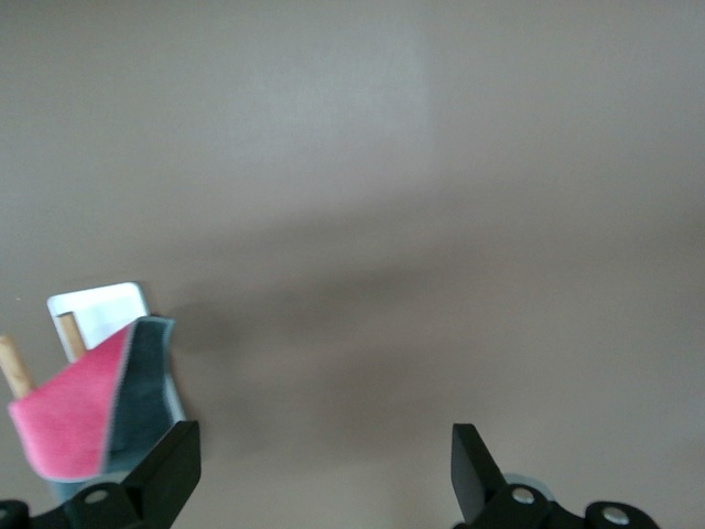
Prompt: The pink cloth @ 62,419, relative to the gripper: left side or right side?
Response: left

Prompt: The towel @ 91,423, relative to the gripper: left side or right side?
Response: left

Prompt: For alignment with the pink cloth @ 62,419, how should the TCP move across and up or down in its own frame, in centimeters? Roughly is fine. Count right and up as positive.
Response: (-28, -11)

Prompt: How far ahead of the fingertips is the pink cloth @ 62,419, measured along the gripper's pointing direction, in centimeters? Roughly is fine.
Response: 25

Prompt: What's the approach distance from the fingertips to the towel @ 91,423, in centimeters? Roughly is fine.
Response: 26

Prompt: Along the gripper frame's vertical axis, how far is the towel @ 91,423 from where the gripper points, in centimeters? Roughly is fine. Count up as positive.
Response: -12

